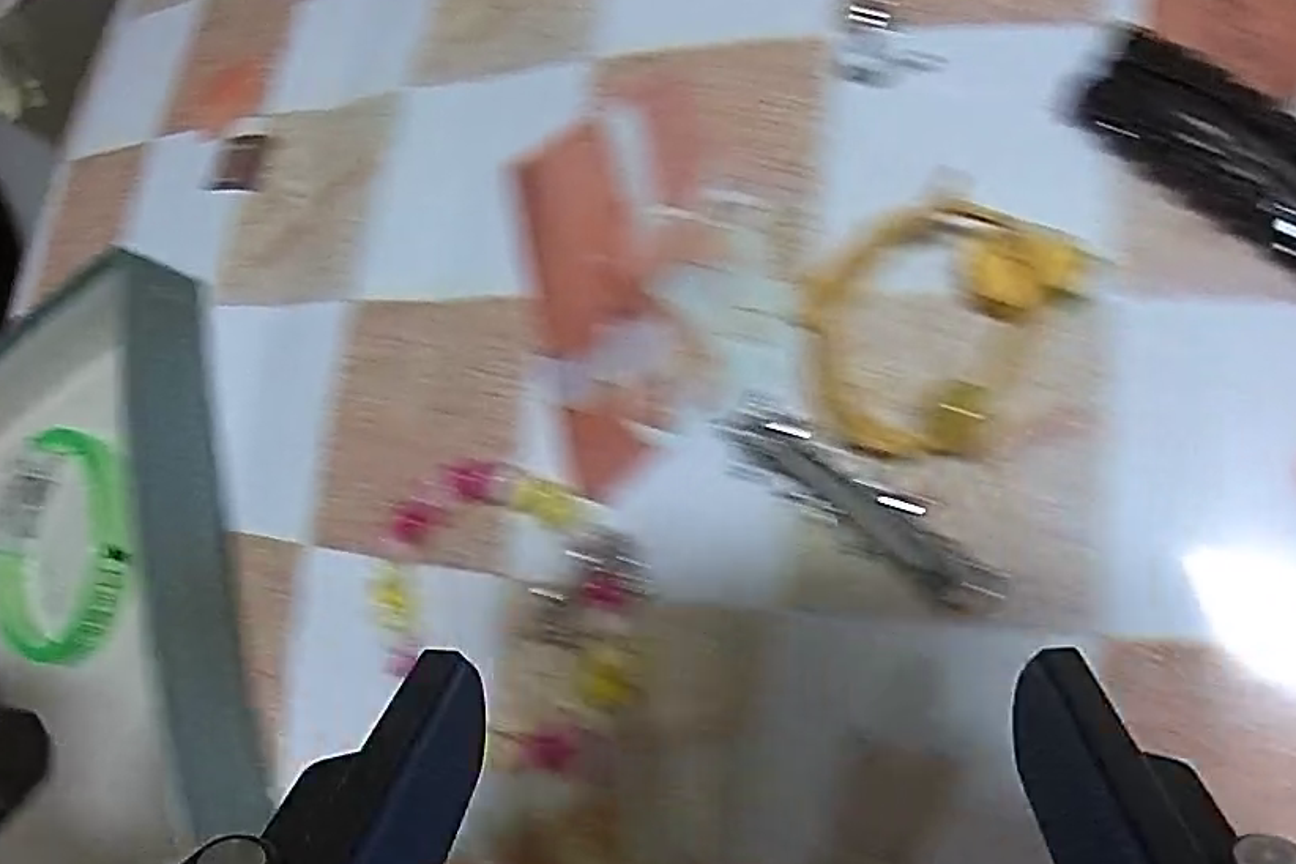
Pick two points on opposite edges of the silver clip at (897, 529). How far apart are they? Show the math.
Real size ≈ 6.5 cm
Edge pixels: (739, 413), (995, 601)
Size in the image = √((995 - 739)² + (601 - 413)²) = 318 px
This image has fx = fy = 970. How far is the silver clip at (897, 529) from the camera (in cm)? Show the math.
Depth = focal length · real size / size in the image = 970 · 6.5 / 318 = 19.8 cm
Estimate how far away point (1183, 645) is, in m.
0.165
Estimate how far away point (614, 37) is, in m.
0.241
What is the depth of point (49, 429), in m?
0.259
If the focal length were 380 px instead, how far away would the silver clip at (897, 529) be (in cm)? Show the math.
Depth = focal length · real size / size in the image = 380 · 6.5 / 318 = 7.8 cm
